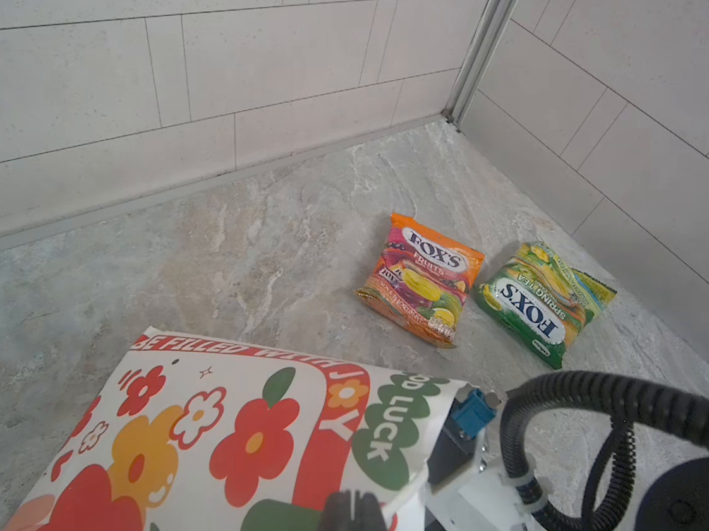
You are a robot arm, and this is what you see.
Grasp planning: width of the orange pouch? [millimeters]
120 mm
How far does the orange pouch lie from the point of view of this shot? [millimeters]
518 mm
